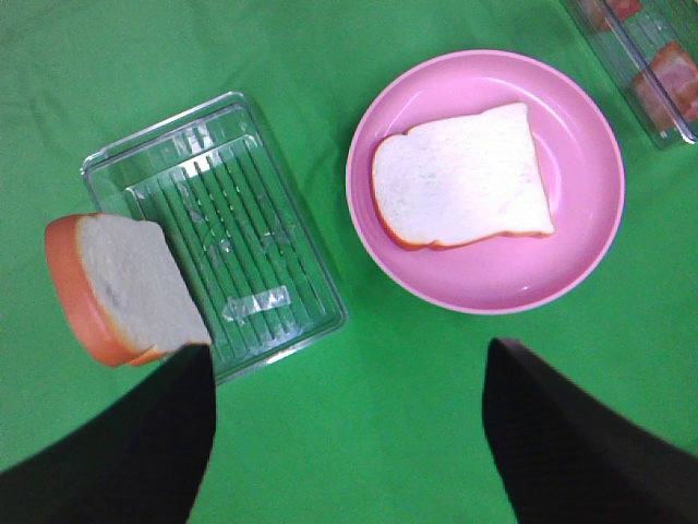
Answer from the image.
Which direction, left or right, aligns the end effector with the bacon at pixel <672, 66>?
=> right
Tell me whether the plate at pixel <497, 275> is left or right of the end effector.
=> right
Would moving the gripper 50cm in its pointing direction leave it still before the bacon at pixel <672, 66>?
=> no
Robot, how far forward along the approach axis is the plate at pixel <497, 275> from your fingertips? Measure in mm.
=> roughly 286mm
